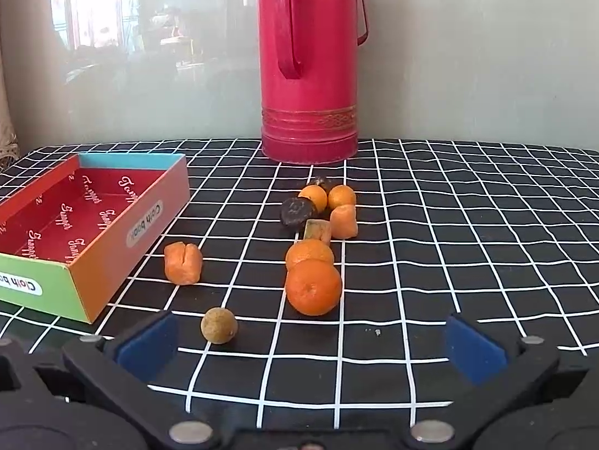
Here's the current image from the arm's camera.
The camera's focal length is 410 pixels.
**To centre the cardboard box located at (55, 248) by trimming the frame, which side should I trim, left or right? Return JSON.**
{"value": "right"}

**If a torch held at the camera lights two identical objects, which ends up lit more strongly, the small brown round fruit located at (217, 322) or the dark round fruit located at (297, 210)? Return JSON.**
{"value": "the small brown round fruit"}

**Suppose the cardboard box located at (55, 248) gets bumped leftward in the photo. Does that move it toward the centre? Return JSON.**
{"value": "no"}

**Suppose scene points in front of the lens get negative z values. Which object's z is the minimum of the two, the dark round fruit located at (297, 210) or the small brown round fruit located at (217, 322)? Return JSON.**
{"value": "the dark round fruit"}

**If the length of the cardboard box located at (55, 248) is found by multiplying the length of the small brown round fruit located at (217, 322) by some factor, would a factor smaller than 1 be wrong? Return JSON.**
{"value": "yes"}

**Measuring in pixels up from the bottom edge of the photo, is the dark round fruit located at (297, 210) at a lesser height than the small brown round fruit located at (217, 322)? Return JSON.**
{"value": "no"}

